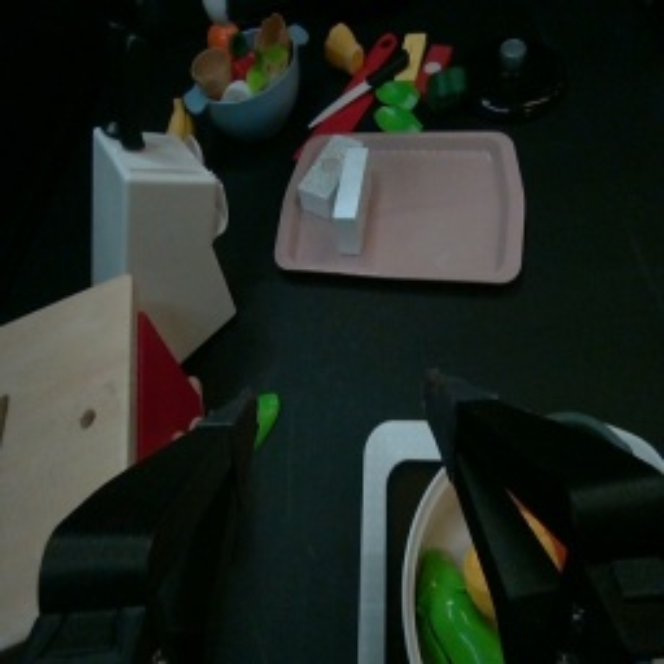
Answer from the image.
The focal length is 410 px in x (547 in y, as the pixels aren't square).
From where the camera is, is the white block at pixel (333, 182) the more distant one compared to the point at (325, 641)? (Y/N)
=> Y.
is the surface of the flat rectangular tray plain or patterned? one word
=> Plain
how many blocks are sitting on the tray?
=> There are two blocks on the tray.
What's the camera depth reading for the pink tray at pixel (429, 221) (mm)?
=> 398
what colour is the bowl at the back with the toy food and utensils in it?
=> greyish blue
